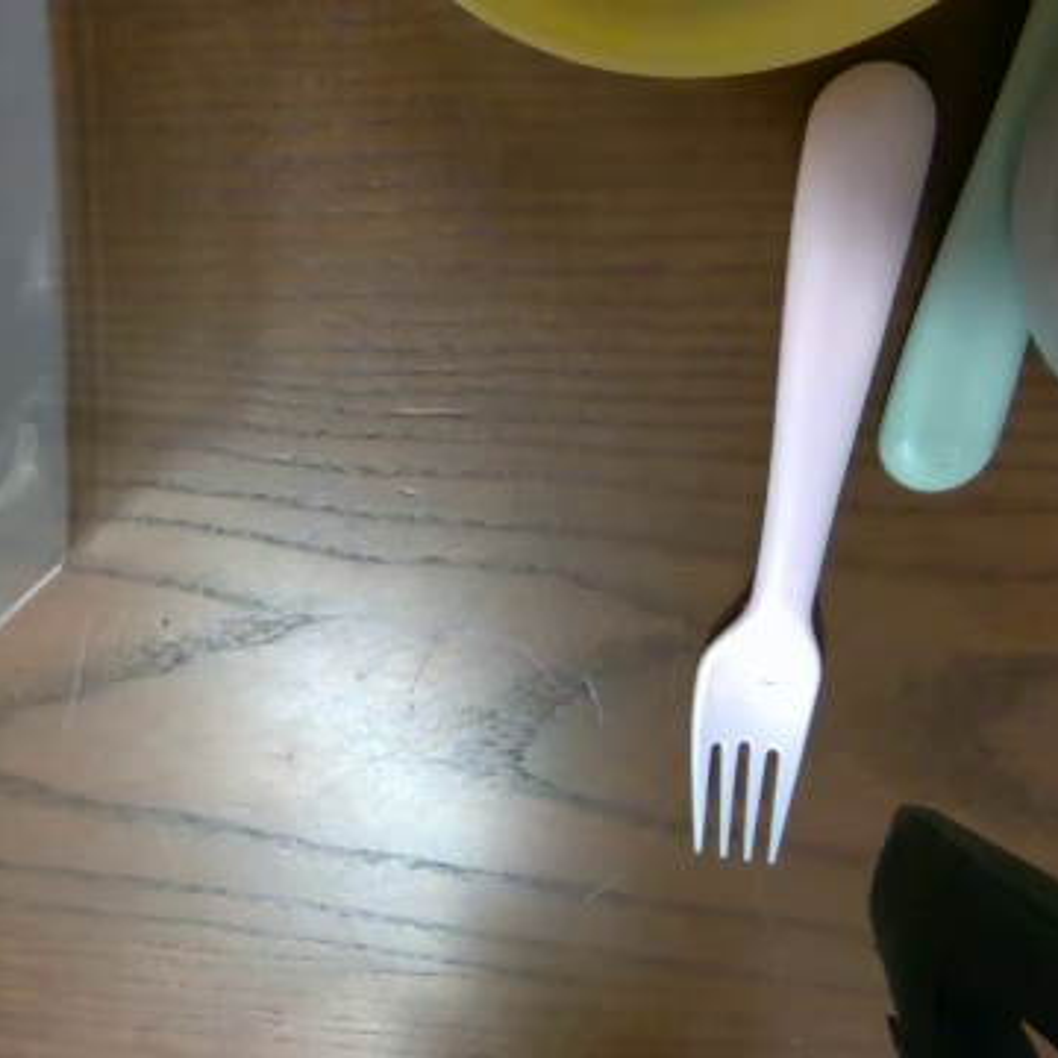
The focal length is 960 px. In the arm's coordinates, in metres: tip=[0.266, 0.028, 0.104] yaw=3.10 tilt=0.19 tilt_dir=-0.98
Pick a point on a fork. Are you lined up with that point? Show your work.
Fork: pixel (874, 113)
Spot straight below the gripper: (469, 538)
Error right in the image ≈ 0.070 m
Error up in the image ≈ 0.084 m
Image right, in the arm's axes = (cos(yaw), sin(yaw)) = (cos(3.10), sin(3.10)) = (-0.999, 0.042)
Image up, in the arm's axes = (-sin(yaw), cos(yaw)) = (-0.042, -0.999)
Move = error right × image right + error up × image up = 0.070 × (-0.999, 0.042) + 0.084 × (-0.042, -0.999) = (-0.073, -0.081) m
Goal = tip + move = (0.266, 0.028) + (-0.073, -0.081) = (0.193, -0.053) m
Length of the move = √((-0.073)² + (-0.081)²) = 0.109 m
Lined up (within 0.02 m)? 0.109 ≥ 0.02, so no
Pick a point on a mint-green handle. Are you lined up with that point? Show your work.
Mint-green handle: pixel (959, 365)
Spot straight below the gripper: (469, 538)
Error right in the image ≈ 0.090 m
Error up in the image ≈ 0.041 m
Image right, in the arm's axes = (cos(yaw), sin(yaw)) = (cos(3.10), sin(3.10)) = (-0.999, 0.042)
Image up, in the arm's axes = (-sin(yaw), cos(yaw)) = (-0.042, -0.999)
Move = error right × image right + error up × image up = 0.090 × (-0.999, 0.042) + 0.041 × (-0.042, -0.999) = (-0.092, -0.037) m
Goal = tip + move = (0.266, 0.028) + (-0.092, -0.037) = (0.174, -0.009) m
Length of the move = √((-0.092)² + (-0.037)²) = 0.099 m
Lined up (within 0.02 m)? 0.099 ≥ 0.02, so no
